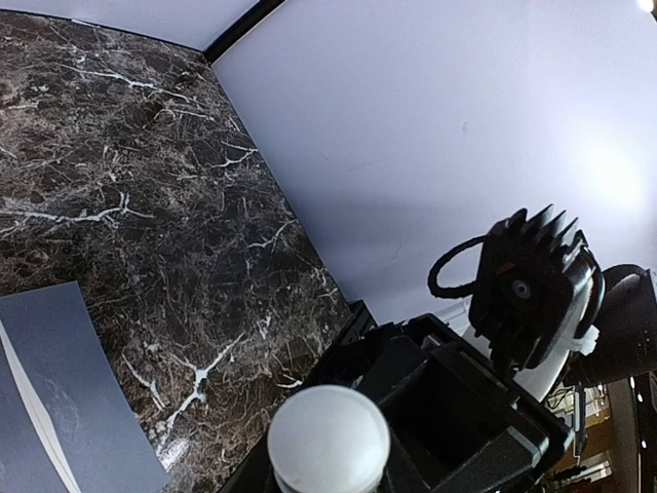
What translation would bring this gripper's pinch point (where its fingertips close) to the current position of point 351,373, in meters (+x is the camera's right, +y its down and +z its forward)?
(0.052, 0.161, 0.487)

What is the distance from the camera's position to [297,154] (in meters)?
0.794

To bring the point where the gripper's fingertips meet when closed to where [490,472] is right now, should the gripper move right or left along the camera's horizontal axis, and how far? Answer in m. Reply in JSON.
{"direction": "right", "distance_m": 0.060}

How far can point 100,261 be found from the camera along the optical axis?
1.080 ft

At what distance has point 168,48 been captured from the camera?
61.7cm

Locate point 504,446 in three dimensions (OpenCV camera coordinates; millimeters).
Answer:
(71, 76, 108)

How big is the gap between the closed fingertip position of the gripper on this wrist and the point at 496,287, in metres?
0.077

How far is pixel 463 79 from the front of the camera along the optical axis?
0.617m

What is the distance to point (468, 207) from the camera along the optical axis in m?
0.679

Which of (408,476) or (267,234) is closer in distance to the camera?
(408,476)

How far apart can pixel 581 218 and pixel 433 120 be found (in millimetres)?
372

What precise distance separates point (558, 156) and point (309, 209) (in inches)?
22.15

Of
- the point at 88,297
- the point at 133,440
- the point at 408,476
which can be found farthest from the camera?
the point at 88,297

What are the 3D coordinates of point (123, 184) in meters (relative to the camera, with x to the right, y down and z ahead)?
(-0.252, -0.082, 0.400)

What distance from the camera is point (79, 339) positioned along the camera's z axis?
0.884ft

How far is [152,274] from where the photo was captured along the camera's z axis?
15.08 inches

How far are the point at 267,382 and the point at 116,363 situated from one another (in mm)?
216

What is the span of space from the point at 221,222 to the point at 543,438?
1.648 feet

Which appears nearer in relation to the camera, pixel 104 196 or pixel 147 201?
pixel 104 196

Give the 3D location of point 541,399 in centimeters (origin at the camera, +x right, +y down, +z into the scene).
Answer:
(12.5, 8.5, 15.9)

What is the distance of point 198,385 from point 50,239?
0.745 feet

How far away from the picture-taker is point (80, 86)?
0.385 m

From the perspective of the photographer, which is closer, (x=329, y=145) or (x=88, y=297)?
(x=88, y=297)

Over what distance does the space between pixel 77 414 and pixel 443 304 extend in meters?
0.704

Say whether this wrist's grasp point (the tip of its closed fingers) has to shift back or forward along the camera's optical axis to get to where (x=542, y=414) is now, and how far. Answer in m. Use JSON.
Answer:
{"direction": "forward", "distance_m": 0.033}

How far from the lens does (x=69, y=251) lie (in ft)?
0.985

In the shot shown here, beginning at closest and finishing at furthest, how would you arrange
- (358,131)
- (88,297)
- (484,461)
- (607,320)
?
(484,461) → (607,320) → (88,297) → (358,131)
